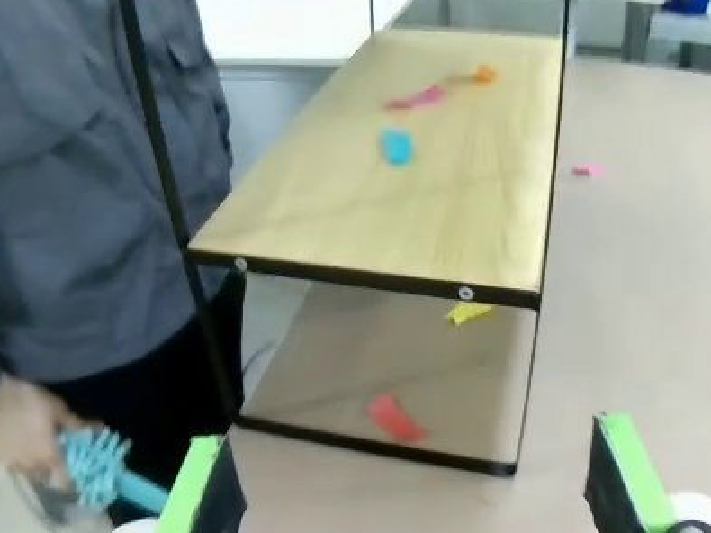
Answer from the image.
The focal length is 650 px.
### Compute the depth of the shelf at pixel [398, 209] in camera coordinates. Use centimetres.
About 38.2 cm

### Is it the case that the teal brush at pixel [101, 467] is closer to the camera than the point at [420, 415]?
No

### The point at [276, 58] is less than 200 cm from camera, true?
Yes

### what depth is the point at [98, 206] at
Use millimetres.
About 524 mm

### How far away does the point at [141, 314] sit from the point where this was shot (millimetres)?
About 595 mm

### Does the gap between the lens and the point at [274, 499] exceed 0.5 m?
No

